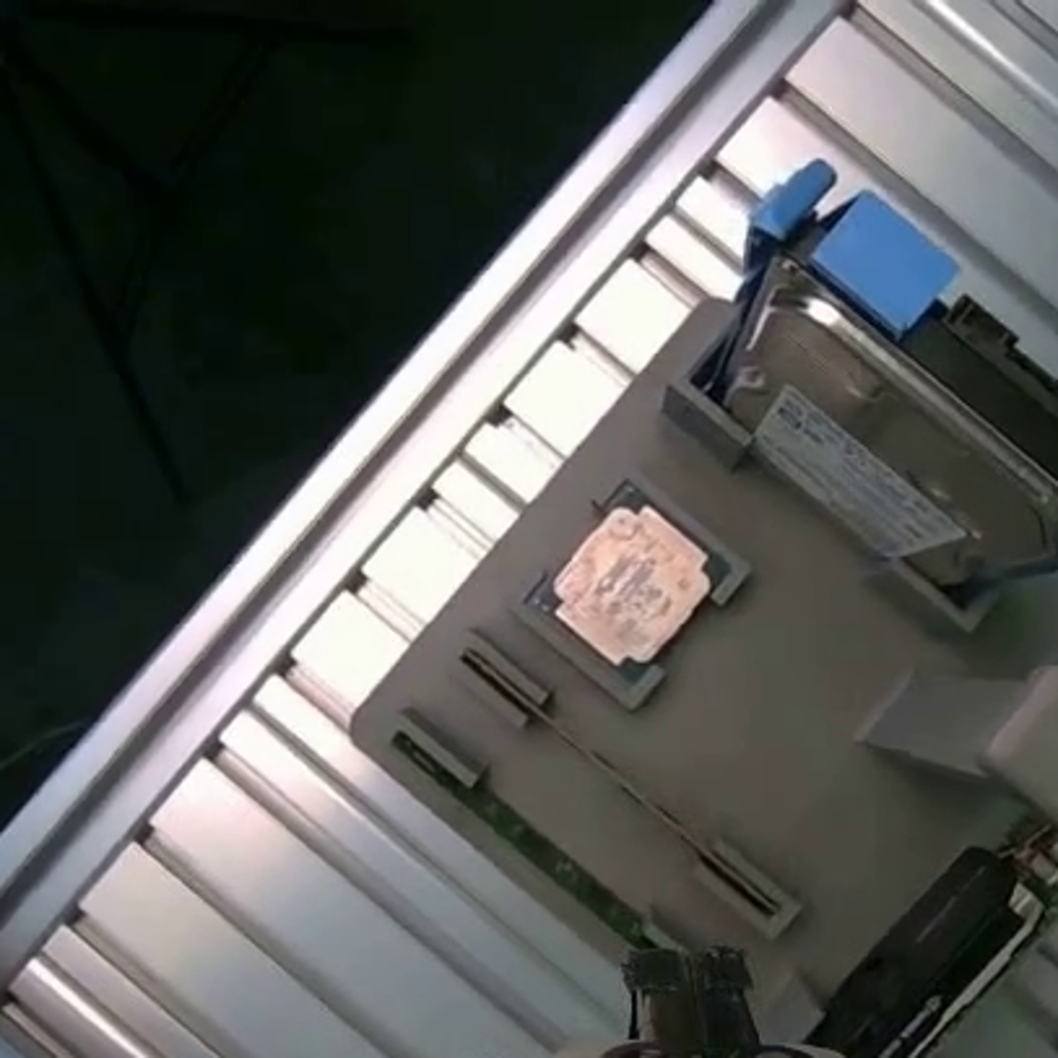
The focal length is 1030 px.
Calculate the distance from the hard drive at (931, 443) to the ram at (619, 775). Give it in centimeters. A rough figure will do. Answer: 15 cm.
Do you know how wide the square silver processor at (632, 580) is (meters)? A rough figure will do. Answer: 0.04 m.
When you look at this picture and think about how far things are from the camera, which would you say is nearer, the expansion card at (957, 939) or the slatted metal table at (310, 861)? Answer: The expansion card.
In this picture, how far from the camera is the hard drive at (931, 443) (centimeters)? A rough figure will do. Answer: 24 cm.
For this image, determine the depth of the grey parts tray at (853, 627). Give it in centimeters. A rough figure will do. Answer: 36 cm.
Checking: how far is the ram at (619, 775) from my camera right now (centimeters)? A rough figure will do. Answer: 34 cm.
